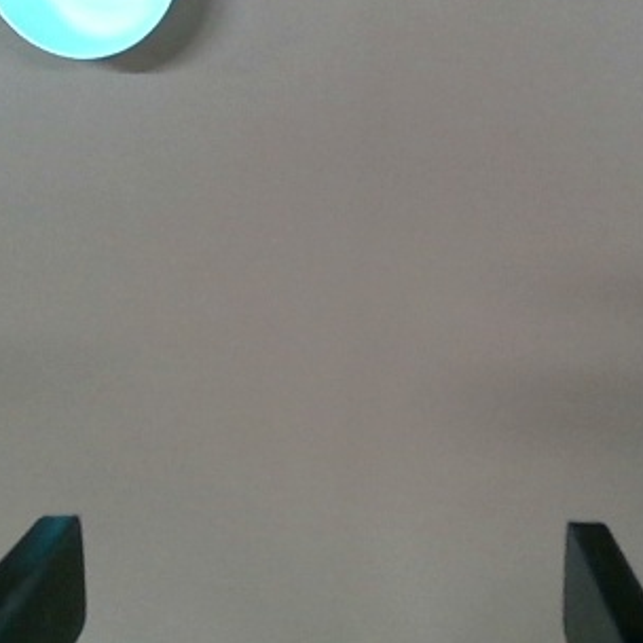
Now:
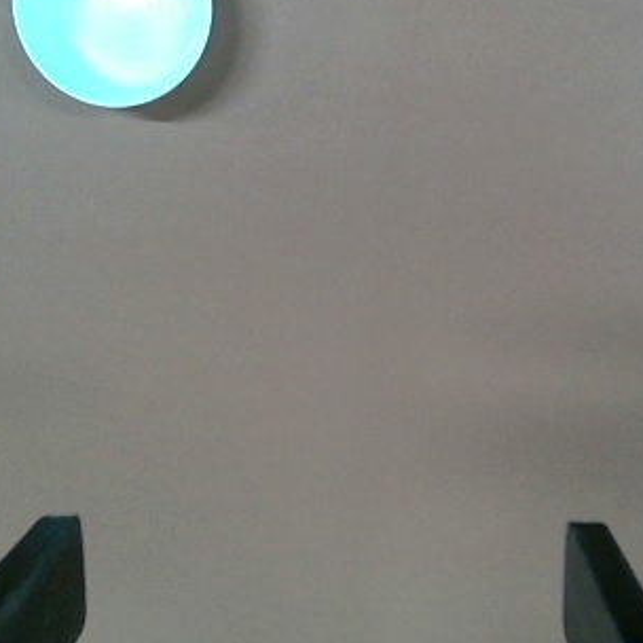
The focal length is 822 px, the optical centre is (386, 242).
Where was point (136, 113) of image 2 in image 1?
[109, 64]
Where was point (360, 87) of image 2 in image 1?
[336, 31]
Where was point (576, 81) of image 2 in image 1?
[555, 17]
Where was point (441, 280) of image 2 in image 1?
[424, 225]
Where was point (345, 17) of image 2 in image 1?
out of view
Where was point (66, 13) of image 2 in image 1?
out of view
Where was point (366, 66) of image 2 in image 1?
[341, 9]
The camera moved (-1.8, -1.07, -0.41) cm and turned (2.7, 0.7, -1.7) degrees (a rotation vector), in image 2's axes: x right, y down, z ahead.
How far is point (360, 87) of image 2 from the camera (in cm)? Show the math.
Match in image 1: (336, 31)
Lens distortion: small
Corrected for the turn = (336, 31) rotated by (-2.7, -0.7, 1.7) degrees = (332, 70)
Shift in x = 332 − 360 = -28 px
Pixels from centre = 332 − 386 = -54 px
Depth = (focal length × move right − pixels from centre × move ahead) ÷ shift = (822 × (-1.8) − (-54) × (-0.41)) ÷ (-28) = (-1479.6 − 22.14) ÷ (-28) = -1501.74 ÷ (-28) = 53.6 cm
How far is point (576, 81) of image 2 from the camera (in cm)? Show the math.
Match in image 1: (555, 17)
Lens distortion: small
Corrected for the turn = (555, 17) rotated by (-2.7, -0.7, 1.7) degrees = (549, 63)
Shift in x = 549 − 576 = -27 px
Pixels from centre = 549 − 386 = 163 px
Depth = (focal length × move right − pixels from centre × move ahead) ÷ shift = (822 × (-1.8) − 163 × (-0.41)) ÷ (-27) = (-1479.6 − (-66.83)) ÷ (-27) = -1412.77 ÷ (-27) = 52.3 cm
